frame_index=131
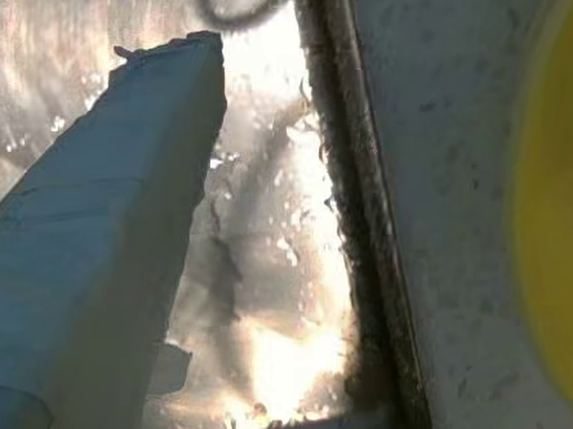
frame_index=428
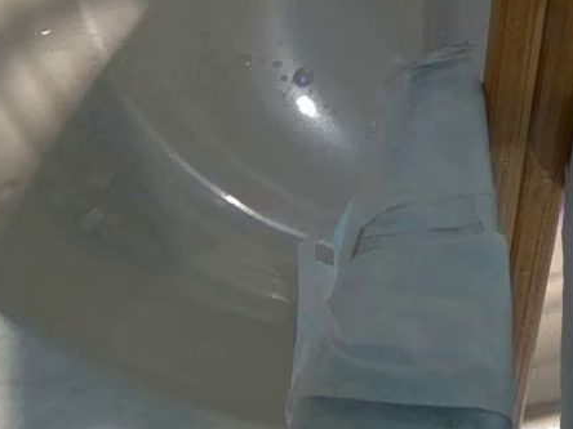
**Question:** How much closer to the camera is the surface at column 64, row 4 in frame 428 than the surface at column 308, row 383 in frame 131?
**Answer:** 27.7 cm

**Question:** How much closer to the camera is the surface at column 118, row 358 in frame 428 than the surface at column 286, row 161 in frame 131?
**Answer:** 23.8 cm

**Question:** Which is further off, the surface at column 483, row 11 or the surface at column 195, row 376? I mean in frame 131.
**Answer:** the surface at column 195, row 376

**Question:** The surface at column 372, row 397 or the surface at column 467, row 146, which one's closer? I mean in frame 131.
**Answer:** the surface at column 467, row 146

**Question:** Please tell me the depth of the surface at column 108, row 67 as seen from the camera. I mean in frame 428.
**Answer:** 15.3 cm

